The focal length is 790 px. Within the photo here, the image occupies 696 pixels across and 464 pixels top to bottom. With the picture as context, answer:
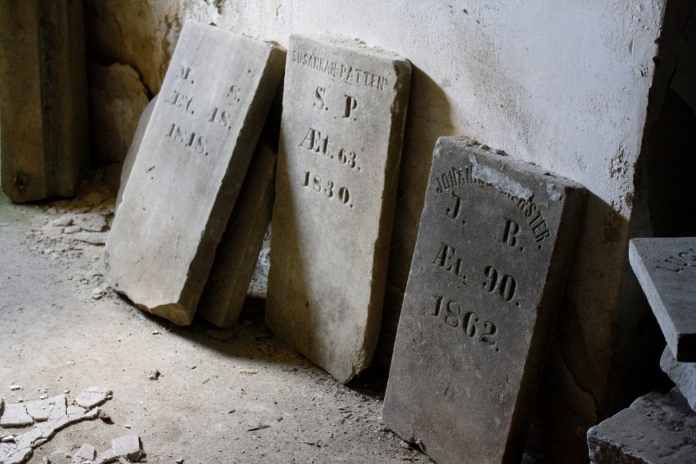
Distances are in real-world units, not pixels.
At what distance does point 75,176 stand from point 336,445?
2.73 m

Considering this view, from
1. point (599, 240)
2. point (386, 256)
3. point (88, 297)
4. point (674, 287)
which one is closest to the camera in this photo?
point (674, 287)

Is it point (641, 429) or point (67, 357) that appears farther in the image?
point (67, 357)

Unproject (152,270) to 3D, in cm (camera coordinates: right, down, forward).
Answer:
(-87, 17, 353)

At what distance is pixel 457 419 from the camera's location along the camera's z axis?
102 inches

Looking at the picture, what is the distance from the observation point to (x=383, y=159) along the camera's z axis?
287 centimetres

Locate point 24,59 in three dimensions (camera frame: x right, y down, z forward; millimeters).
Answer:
(-1802, -963, 4418)

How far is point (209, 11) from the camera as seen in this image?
13.2 ft

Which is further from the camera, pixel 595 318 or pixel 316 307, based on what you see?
pixel 316 307

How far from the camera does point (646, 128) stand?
2.21 metres

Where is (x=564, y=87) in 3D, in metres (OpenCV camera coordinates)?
(0.65, -0.43, 2.38)

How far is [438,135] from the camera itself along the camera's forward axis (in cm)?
285

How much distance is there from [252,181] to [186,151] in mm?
349

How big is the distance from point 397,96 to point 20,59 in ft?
8.58

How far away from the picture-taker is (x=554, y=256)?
91.5 inches

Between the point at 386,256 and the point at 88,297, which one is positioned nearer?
the point at 386,256

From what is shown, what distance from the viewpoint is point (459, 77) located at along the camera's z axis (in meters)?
2.72

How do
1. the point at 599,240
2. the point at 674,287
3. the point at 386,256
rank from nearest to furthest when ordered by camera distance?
1. the point at 674,287
2. the point at 599,240
3. the point at 386,256

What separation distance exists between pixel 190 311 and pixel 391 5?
1517 mm

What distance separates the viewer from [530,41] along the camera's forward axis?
2455 millimetres

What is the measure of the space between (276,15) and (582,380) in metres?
2.07

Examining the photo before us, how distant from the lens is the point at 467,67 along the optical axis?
8.80 feet

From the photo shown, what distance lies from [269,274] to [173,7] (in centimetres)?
174
